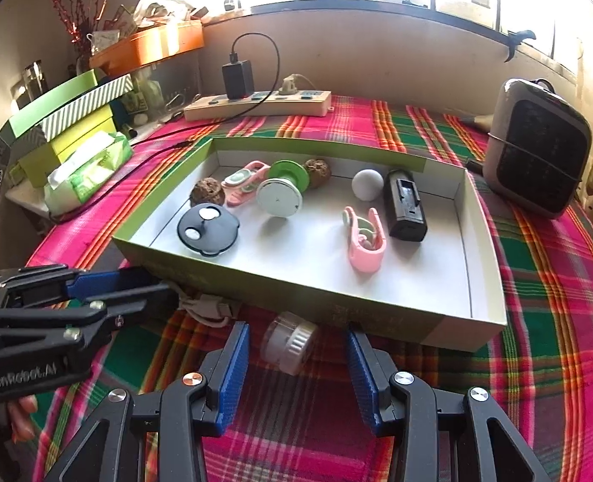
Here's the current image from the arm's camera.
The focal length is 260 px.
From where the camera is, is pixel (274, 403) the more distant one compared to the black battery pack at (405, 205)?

No

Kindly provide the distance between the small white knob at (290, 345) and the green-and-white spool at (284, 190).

It comes to 4.3 inches.

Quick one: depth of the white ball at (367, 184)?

Close to 7.6 inches.

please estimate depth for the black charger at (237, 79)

The depth is 14.3 inches.

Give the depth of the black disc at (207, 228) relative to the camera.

Maybe 6.7 inches.

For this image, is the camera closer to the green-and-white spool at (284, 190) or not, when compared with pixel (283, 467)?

No

